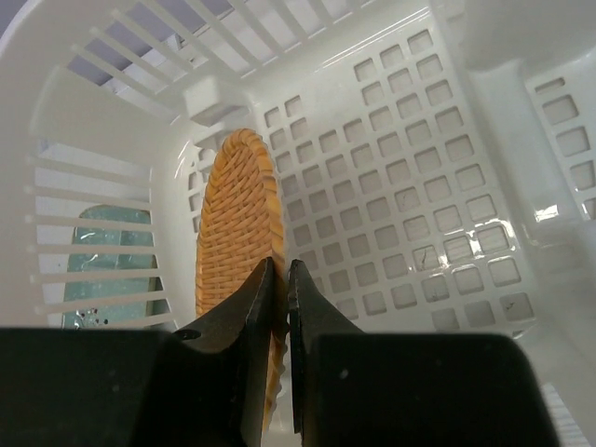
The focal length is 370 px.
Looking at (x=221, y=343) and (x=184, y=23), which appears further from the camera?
(x=184, y=23)

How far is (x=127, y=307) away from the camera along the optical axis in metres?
0.37

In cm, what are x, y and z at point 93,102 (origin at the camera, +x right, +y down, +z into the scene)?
(-15.9, -9.8, 28.0)

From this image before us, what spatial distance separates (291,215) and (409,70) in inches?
5.57

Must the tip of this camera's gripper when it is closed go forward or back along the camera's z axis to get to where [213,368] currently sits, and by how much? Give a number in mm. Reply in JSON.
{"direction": "back", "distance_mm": 101}

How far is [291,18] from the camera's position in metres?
0.26

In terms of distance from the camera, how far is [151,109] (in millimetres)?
315

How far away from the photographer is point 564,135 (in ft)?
0.71

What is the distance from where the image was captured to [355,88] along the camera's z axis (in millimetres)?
285

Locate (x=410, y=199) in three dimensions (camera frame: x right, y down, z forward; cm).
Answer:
(7.9, -2.1, 25.8)

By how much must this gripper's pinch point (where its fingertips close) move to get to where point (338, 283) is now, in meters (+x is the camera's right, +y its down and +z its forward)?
(0.037, 0.025, 0.127)

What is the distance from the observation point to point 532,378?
3.3 cm

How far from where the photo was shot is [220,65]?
0.947 ft

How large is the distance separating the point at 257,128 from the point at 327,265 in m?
0.14

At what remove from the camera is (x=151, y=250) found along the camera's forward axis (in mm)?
339

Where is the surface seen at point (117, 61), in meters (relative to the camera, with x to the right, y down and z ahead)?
(-0.133, -0.123, 0.265)

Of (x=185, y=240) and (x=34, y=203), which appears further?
(x=185, y=240)

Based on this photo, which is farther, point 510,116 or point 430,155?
point 430,155

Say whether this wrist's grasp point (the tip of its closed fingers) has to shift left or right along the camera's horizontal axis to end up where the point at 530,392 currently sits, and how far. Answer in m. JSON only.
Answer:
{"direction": "right", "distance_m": 0.027}

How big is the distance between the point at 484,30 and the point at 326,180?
14.0 cm

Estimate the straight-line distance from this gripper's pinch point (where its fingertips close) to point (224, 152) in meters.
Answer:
0.11

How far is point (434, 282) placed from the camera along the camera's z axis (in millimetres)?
247

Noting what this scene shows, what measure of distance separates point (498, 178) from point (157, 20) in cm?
24.6

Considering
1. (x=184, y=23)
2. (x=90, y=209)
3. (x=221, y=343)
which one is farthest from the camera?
(x=90, y=209)

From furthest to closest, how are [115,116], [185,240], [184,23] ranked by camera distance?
[185,240] → [115,116] → [184,23]

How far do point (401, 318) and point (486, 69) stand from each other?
0.17 meters

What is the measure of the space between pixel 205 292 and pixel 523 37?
245mm
